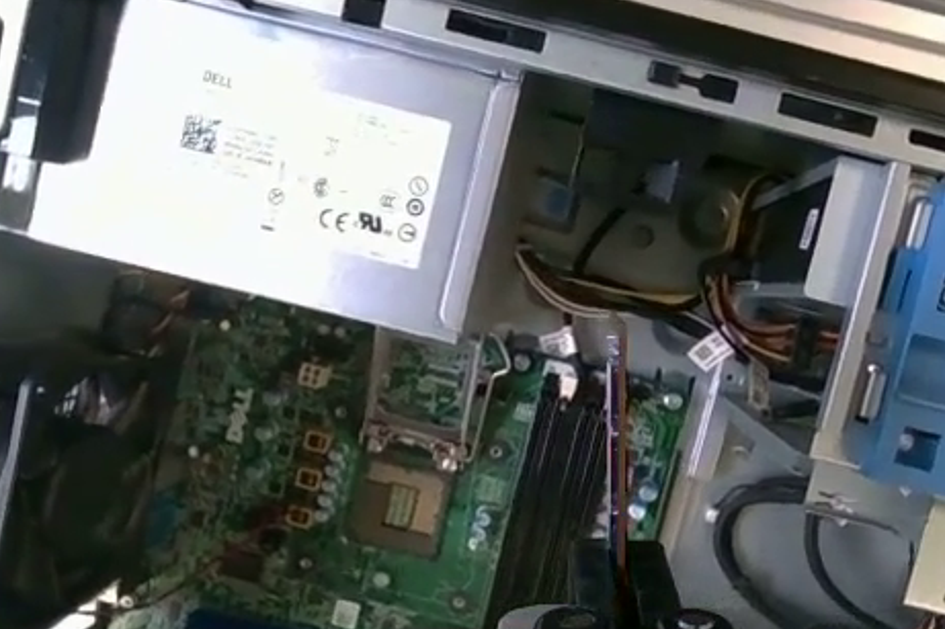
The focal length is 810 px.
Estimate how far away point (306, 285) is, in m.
0.232
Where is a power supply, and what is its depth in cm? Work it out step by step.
Pixel: (255, 154)
Opposite edges: (237, 286), (301, 24)
Size in pixels = √((301 − 237)² + (286 − 24)²) = 270 px
True size ≈ 7.6 cm
Distance from the camera = focal length × true size ÷ size in pixels = 810 × 7.6 ÷ 270 = 22.8 cm
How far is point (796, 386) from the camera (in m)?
0.361
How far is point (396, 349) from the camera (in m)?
0.369
